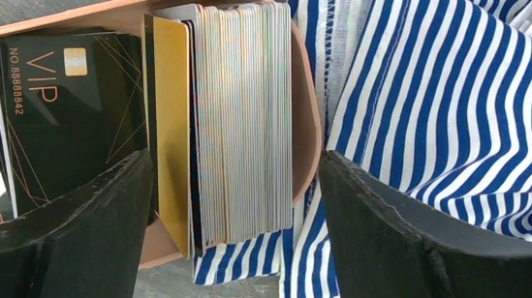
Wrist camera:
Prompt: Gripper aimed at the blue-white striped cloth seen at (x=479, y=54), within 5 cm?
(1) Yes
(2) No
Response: (2) No

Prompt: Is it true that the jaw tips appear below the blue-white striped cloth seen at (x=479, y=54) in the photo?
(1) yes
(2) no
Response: (1) yes

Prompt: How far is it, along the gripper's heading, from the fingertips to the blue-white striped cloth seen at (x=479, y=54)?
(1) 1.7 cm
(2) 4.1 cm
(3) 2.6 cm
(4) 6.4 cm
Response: (4) 6.4 cm

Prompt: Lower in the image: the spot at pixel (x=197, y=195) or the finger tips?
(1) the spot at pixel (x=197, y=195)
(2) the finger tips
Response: (1) the spot at pixel (x=197, y=195)

